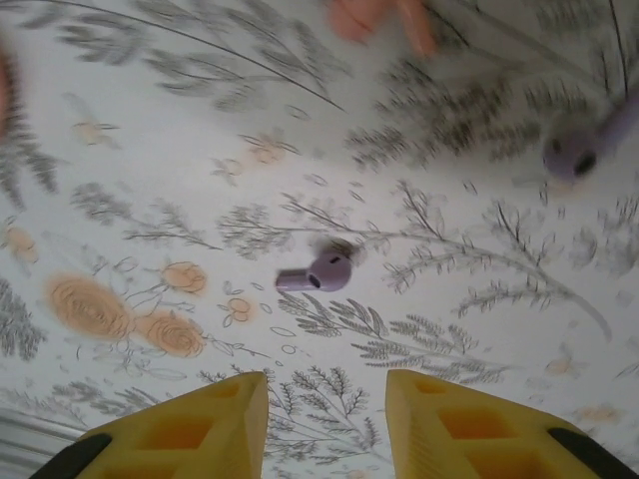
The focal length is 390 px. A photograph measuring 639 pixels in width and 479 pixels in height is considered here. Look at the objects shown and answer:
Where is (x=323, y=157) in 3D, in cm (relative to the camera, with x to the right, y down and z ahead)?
(0.1, -2.7, 12.9)

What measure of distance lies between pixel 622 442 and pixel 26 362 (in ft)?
1.026

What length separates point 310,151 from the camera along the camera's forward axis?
0.129 m

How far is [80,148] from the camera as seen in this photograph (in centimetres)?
13.8

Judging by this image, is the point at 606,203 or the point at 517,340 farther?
the point at 517,340

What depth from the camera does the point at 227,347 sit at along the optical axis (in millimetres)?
186

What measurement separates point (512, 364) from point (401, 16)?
0.146 metres

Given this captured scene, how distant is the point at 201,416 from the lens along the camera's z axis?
2.77 inches

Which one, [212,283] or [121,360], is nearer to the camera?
[212,283]

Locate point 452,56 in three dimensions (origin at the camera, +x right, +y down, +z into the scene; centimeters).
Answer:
(3.7, -5.2, 10.9)

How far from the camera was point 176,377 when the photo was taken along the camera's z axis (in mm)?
203

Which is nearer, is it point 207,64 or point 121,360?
point 207,64

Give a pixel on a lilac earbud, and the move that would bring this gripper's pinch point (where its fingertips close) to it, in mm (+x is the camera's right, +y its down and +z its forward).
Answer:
[319, 272], offset (-2, -24, 46)

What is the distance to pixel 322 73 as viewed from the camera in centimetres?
11.6

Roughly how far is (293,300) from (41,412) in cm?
19.6

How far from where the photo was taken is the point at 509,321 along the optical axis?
157 millimetres

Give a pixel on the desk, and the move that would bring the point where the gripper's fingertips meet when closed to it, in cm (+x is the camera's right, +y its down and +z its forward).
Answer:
(130, 150), offset (-6.9, -6.7, 4.3)

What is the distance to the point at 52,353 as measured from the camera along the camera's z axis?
206mm
